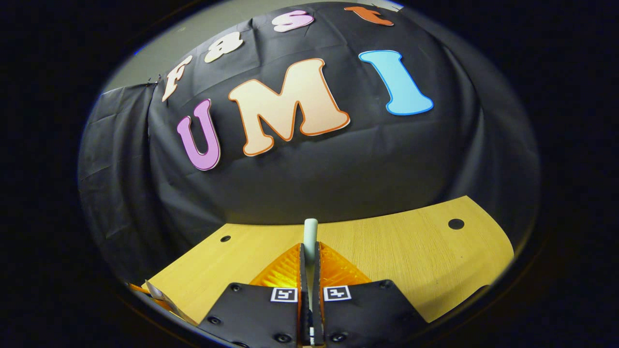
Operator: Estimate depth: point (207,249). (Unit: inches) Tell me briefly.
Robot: Point (207,249) is at a depth of 19.0 inches.
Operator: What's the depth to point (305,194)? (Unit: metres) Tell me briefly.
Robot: In camera coordinates, point (305,194) has a depth of 0.508 metres.
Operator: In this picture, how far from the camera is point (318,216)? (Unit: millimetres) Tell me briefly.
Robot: Point (318,216) is at a depth of 530 millimetres.
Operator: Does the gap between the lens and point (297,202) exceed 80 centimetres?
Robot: no
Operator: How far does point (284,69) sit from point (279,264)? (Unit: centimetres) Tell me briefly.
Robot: Going straight from point (279,264) to point (284,69) covers 57.5 centimetres.
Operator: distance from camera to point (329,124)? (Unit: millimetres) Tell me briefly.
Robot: The estimated depth of point (329,124) from the camera is 417 millimetres.
